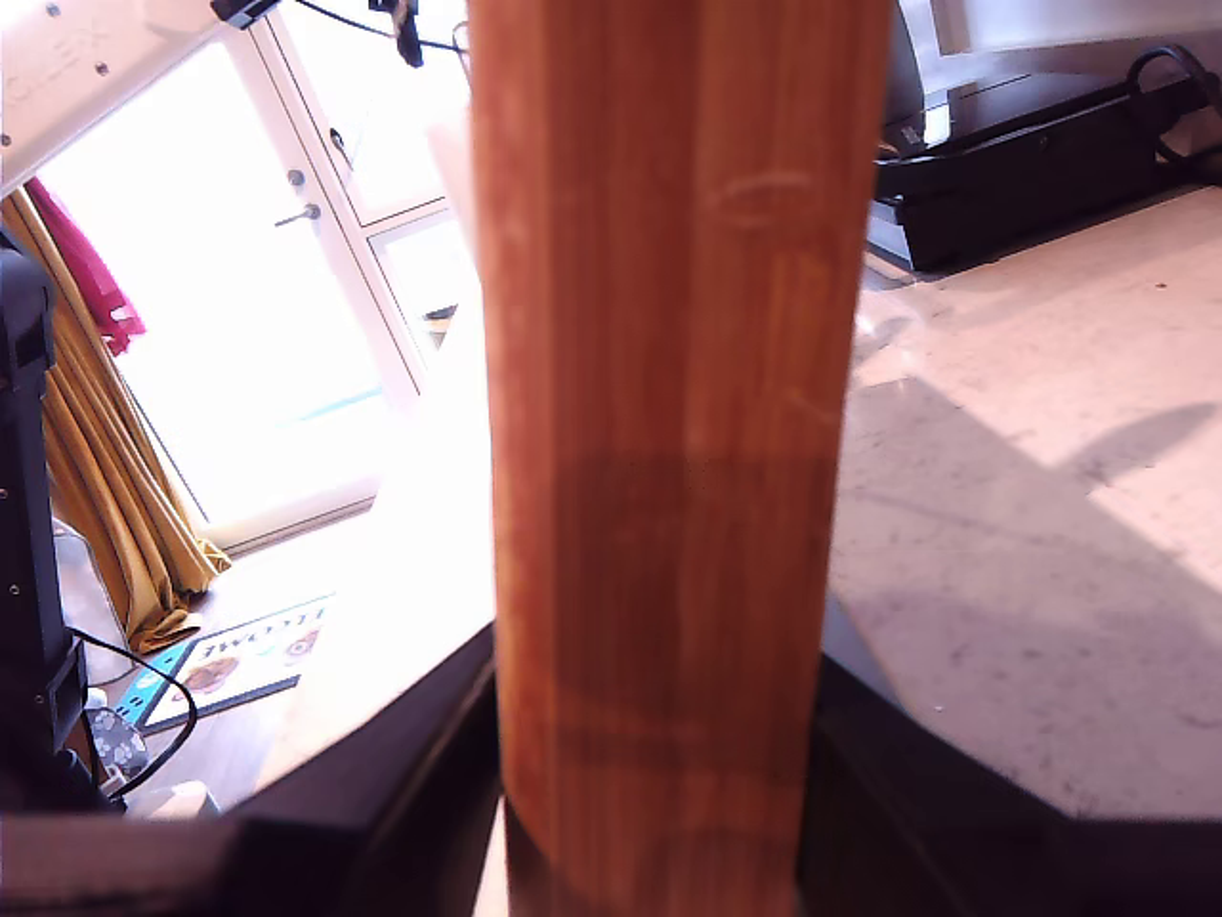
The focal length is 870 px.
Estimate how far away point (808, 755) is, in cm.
10.1
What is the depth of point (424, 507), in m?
0.549
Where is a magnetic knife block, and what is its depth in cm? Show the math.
Position in the image: (667, 442)
Edge pixels: (493, 458), (837, 458)
Apparent size = 837 - 493 = 344 px
Real size ≈ 3.6 cm
Distance from the camera = focal length * real size / apparent size = 870 * 3.6 / 344 = 9.1 cm
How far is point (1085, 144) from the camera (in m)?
0.583
